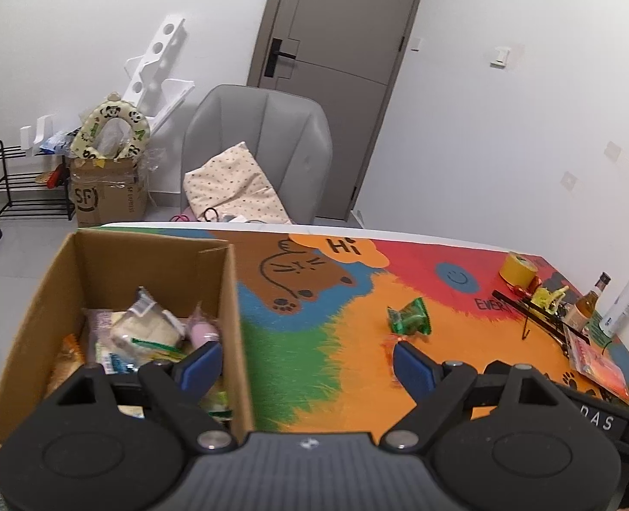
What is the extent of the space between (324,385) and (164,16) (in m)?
1.87

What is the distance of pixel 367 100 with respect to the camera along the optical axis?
72.47 inches

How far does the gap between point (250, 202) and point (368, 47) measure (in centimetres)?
138.1

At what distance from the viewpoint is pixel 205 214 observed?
884 mm

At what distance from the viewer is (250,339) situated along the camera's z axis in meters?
0.33

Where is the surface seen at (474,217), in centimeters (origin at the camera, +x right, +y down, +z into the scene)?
(66.1, -16.1, 120.9)

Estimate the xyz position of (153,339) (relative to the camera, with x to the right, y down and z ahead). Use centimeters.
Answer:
(-13.0, 6.7, 23.1)

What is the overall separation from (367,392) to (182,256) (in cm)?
22.5

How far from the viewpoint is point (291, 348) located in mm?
329

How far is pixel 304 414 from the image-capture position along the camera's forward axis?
0.27 meters

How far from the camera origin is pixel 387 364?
34.1cm

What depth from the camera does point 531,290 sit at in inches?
22.70

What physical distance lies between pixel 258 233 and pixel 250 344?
0.23m

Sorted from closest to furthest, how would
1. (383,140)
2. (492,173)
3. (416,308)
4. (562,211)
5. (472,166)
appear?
(416,308) < (562,211) < (492,173) < (472,166) < (383,140)

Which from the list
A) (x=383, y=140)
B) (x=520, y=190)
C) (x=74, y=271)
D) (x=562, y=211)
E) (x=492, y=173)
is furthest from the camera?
(x=383, y=140)

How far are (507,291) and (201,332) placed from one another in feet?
1.91

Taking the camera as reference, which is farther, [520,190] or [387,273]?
[520,190]

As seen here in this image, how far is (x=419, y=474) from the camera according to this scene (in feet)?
0.15

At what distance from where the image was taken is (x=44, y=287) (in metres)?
0.17

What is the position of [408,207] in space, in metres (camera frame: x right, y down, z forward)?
(0.501, -0.259, 1.661)

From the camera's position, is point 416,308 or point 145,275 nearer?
point 145,275

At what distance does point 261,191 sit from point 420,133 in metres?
1.04

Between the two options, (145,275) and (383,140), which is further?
(383,140)
